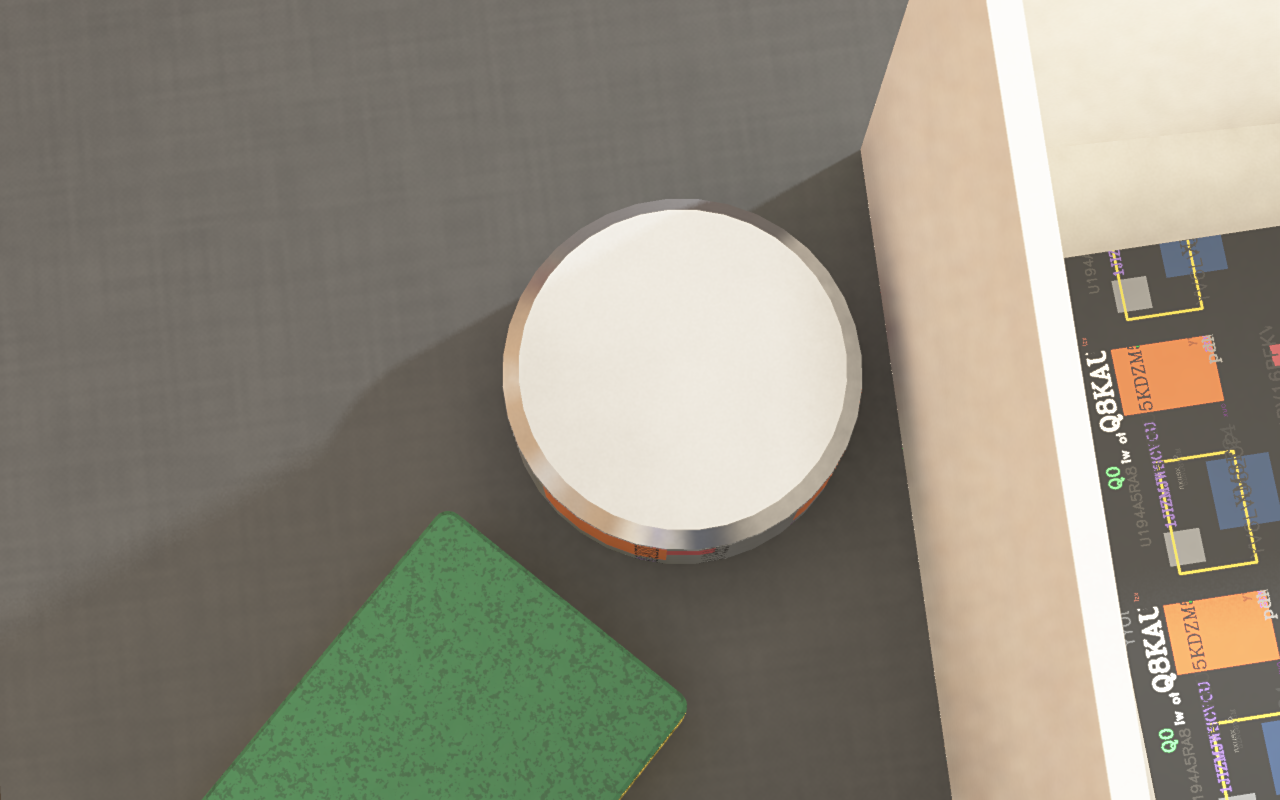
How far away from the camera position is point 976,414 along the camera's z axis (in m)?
0.41

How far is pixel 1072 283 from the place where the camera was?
0.50m

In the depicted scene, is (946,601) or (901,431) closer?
(946,601)

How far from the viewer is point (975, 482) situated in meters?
0.42

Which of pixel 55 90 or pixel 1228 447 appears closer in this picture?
pixel 1228 447

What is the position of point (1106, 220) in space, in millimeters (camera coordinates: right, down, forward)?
(118, -46, 523)

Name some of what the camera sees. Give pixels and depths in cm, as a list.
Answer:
- can (681, 380): 48.2 cm

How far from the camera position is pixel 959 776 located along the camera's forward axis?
0.48 m

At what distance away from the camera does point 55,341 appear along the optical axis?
1.706ft

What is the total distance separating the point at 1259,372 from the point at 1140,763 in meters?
0.19

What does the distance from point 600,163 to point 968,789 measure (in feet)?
0.60

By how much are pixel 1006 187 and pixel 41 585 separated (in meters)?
0.27

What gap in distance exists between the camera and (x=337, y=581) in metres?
0.51

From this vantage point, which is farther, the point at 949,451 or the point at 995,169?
the point at 949,451

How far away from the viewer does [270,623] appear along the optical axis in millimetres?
505

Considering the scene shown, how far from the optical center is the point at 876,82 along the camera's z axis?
1.752 feet

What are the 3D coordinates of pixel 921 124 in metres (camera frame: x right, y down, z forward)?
(0.060, -0.058, 0.436)

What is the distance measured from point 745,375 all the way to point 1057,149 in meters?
0.11
